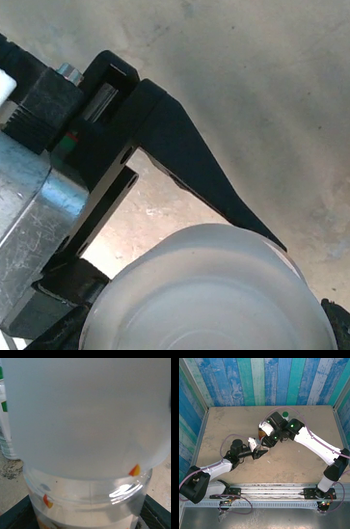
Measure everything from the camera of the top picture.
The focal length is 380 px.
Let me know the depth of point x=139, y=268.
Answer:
8.1 cm.
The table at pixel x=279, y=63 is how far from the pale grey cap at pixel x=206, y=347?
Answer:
31.3 cm.
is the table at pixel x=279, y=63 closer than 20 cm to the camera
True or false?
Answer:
False.
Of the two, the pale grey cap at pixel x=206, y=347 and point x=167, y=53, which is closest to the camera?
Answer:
The pale grey cap at pixel x=206, y=347.
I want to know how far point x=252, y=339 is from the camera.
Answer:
7.4 cm.
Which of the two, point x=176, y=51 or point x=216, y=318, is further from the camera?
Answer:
Point x=176, y=51.
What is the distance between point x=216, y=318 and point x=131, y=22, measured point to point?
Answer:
36.0 cm.
